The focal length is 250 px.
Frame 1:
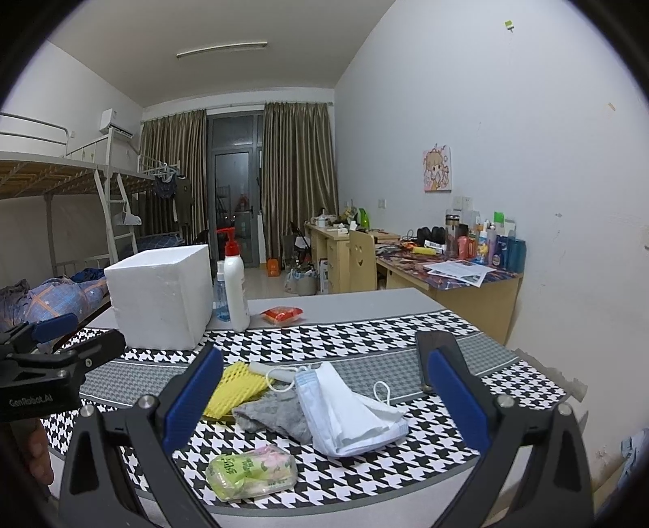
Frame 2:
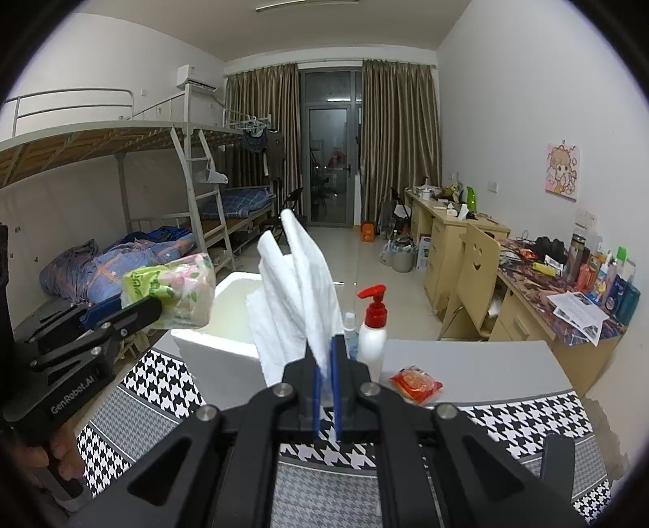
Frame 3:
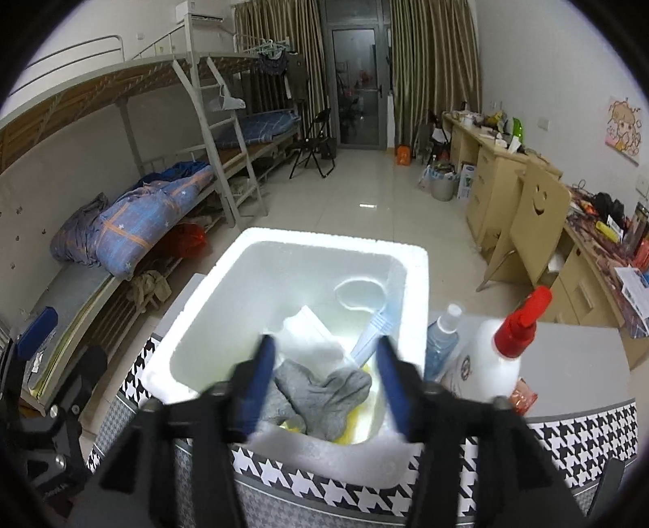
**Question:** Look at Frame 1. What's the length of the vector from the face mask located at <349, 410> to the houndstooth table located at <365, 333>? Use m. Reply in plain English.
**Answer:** They're about 0.24 metres apart.

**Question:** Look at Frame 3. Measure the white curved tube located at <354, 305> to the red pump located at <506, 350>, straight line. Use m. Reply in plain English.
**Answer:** Roughly 0.15 metres.

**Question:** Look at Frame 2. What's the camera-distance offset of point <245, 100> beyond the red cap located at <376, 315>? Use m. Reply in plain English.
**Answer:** 2.80 metres behind.

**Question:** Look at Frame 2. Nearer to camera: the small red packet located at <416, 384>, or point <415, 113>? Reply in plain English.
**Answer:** The nearer one is the small red packet located at <416, 384>.

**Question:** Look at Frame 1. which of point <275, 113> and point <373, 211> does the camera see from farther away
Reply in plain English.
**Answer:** Probably point <275, 113>.

